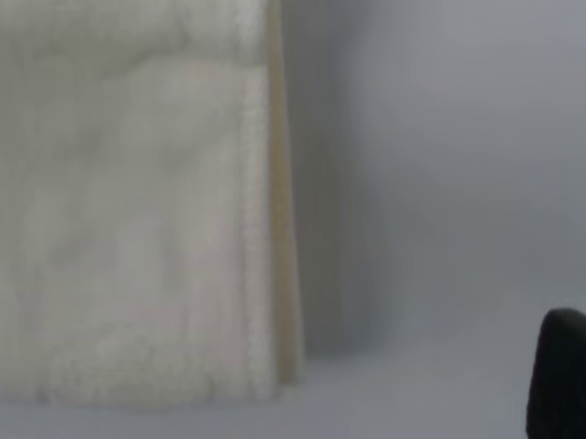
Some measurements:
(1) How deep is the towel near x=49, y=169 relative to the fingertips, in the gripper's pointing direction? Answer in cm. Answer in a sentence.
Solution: To be level with the towel near x=49, y=169, the gripper must still advance 8.3 cm.
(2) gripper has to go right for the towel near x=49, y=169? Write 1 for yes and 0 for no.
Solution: 0
